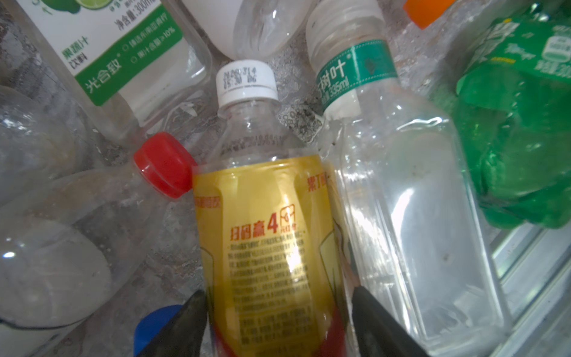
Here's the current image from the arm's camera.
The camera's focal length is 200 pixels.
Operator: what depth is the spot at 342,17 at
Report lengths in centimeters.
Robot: 10.2 centimeters
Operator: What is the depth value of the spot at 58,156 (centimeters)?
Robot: 12.2 centimeters
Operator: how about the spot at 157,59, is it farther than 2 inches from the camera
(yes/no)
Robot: yes
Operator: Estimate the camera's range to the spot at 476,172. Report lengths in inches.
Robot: 4.4 inches
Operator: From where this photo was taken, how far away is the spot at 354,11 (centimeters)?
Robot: 10.1 centimeters
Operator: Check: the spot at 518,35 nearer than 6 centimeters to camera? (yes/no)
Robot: no
